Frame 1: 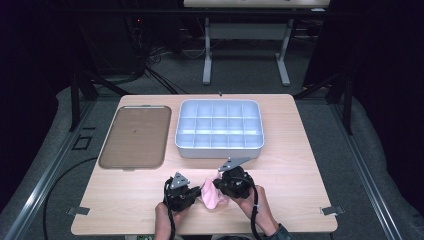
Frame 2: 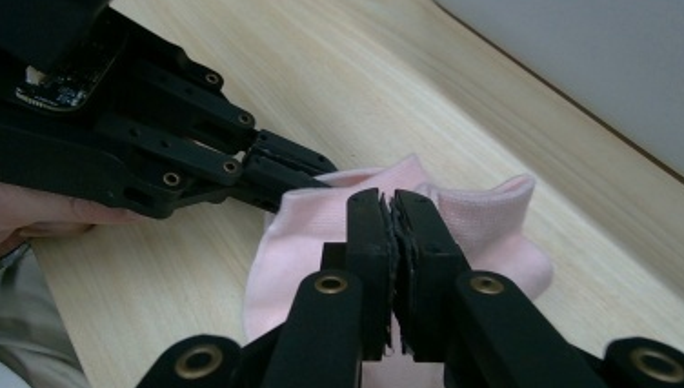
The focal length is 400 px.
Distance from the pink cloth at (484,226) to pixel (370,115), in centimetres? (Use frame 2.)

9.9 cm

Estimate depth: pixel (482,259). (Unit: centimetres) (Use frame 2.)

14.9 cm

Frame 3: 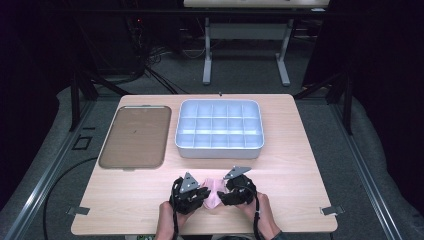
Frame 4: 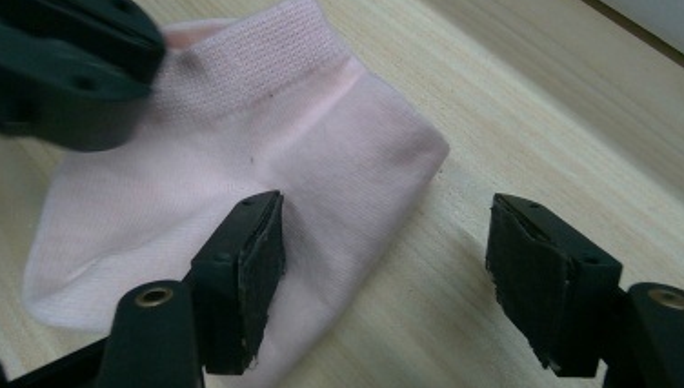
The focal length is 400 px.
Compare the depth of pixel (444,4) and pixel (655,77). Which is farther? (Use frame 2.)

pixel (444,4)

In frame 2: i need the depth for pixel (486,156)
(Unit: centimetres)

19.0 cm

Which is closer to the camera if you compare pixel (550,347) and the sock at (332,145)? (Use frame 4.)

pixel (550,347)

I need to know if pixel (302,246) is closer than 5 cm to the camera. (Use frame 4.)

no

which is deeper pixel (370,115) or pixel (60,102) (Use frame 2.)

pixel (370,115)

